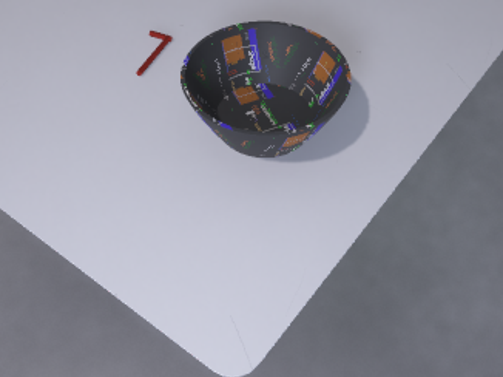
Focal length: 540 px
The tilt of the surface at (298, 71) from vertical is 28 degrees.
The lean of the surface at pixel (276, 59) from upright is 27 degrees.
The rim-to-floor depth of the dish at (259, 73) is 0.03 m.
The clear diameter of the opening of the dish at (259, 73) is 0.10 m.
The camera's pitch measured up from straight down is 39 degrees.
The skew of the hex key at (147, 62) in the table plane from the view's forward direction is 23 degrees.
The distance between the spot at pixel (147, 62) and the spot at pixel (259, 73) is 0.08 m.
